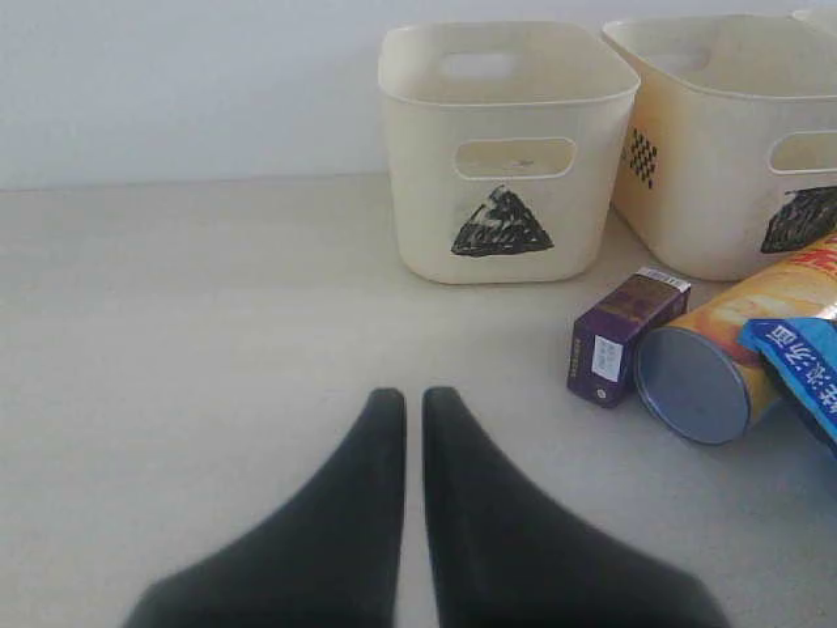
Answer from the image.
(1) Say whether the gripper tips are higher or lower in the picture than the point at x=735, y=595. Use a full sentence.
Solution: In the picture, the gripper tips appear higher than the point at x=735, y=595.
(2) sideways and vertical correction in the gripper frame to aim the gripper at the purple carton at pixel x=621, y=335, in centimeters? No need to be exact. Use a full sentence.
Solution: The sideways and vertical offset from the gripper's axis to the purple carton at pixel x=621, y=335 is 11 centimeters to the right and 8 centimeters down.
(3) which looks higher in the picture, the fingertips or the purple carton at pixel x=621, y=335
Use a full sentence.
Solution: The purple carton at pixel x=621, y=335 is higher in the picture.
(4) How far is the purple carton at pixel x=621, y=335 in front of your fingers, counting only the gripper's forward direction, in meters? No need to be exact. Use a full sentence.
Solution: The purple carton at pixel x=621, y=335 lies ahead of the gripper tips, along the gripper axis, by 0.22 meters.
